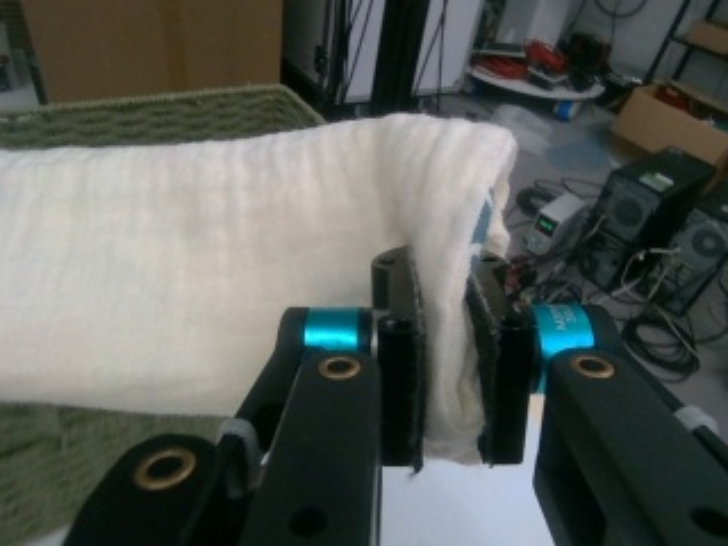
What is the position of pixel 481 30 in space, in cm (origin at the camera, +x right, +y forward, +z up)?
(62.3, 258.8, 128.6)

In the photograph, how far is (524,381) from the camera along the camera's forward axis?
3.12 inches

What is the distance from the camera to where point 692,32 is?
2426 mm

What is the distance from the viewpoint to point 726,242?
1.31 meters

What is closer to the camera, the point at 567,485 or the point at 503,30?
the point at 567,485

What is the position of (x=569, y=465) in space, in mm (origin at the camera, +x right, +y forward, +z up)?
(29, 67, -27)

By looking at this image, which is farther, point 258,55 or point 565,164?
point 565,164

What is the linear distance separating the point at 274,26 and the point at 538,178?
1.21m

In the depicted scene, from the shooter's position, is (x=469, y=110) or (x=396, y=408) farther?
(x=469, y=110)

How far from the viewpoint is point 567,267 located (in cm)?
157.7

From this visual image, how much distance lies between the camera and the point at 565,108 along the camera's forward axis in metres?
2.58

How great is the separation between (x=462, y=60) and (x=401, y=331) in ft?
8.07

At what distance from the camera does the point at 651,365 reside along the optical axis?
1.32 metres

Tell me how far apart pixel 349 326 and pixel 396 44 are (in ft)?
4.13

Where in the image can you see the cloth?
(164, 290)

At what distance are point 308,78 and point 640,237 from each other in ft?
5.03

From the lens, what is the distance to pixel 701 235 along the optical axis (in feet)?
4.43

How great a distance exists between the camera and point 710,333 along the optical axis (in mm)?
1478
